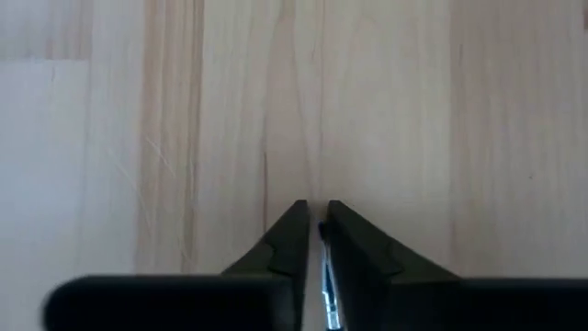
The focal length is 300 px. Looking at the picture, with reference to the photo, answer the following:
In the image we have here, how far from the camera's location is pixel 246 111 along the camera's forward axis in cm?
9.7

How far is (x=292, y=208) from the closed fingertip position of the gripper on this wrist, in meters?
0.02

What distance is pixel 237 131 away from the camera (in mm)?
96

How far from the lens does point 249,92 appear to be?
3.82 inches

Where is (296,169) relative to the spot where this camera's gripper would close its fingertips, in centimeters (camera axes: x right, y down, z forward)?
(-0.9, -1.6, -1.4)

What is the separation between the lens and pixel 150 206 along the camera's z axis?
0.327 ft

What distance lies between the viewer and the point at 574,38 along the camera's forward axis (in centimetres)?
9.2

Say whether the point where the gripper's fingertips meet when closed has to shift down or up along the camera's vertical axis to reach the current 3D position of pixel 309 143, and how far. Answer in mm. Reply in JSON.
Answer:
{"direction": "up", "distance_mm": 25}

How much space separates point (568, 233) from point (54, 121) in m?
0.17

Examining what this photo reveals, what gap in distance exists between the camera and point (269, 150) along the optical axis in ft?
0.31

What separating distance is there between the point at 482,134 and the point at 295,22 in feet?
0.23

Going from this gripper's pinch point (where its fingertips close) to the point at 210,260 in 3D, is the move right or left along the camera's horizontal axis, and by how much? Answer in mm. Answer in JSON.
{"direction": "left", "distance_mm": 38}

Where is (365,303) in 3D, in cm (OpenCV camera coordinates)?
(1.7, 3.3, 6.9)

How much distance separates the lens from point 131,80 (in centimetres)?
10.0

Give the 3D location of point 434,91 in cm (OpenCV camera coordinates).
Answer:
(4.5, -2.3, 9.5)

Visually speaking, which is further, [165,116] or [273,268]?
[165,116]

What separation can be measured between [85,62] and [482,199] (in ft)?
0.45

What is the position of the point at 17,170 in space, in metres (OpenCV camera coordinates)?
(-0.097, 0.003, 0.104)

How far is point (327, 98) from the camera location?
0.10 metres

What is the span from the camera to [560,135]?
3.61 inches

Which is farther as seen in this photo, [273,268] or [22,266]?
[22,266]

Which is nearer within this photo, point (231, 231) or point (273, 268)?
point (273, 268)

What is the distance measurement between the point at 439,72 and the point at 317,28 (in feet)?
0.14

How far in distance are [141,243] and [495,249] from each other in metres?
0.11

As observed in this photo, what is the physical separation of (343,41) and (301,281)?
7.4 cm
